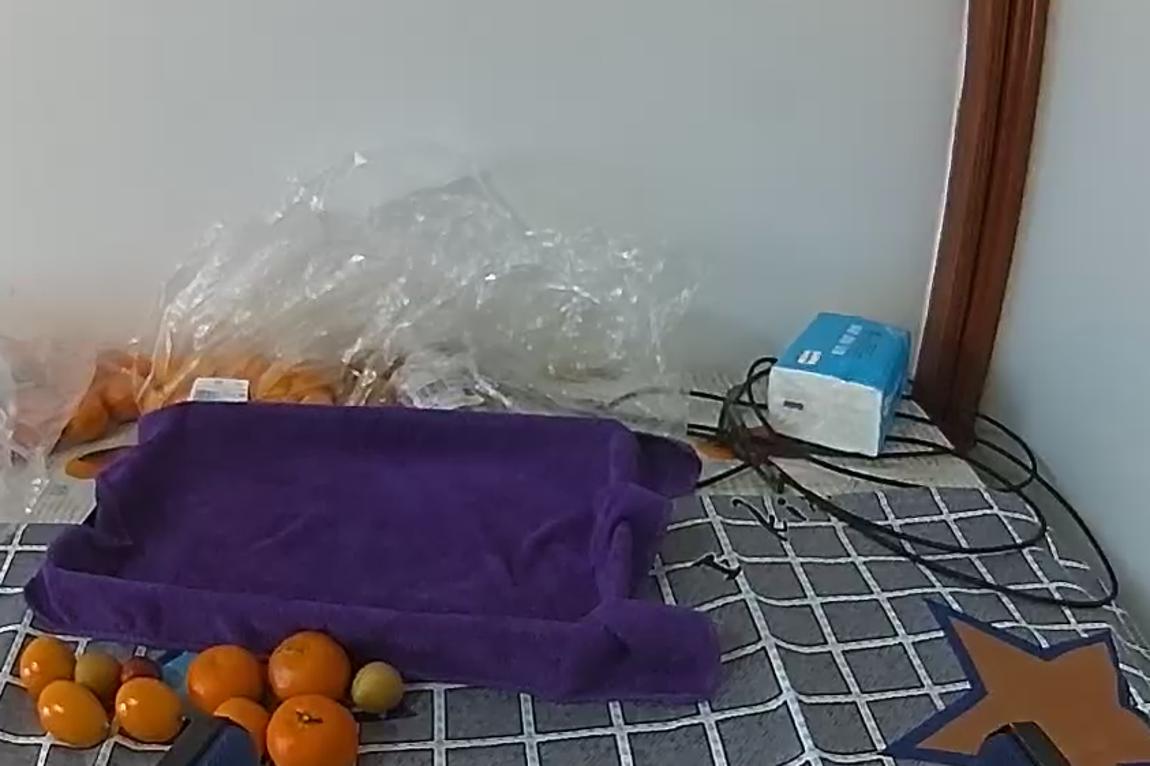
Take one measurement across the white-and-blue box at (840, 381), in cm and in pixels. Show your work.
Actual size ~ 9.5 cm
Opposite edges: (775, 365), (899, 396)
Apparent size = sqrt((899 - 775)**2 + (396 - 365)**2) = 128 px
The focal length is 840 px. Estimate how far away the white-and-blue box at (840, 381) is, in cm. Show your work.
Distance from the camera = focal length * actual size / apparent size = 840 * 9.5 / 128 = 62.3 cm
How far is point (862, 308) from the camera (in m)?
0.748
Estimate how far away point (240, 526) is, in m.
0.491
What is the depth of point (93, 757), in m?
0.336
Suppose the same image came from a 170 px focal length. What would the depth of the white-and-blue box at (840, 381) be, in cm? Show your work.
Distance from the camera = focal length * actual size / apparent size = 170 * 9.5 / 128 = 12.6 cm
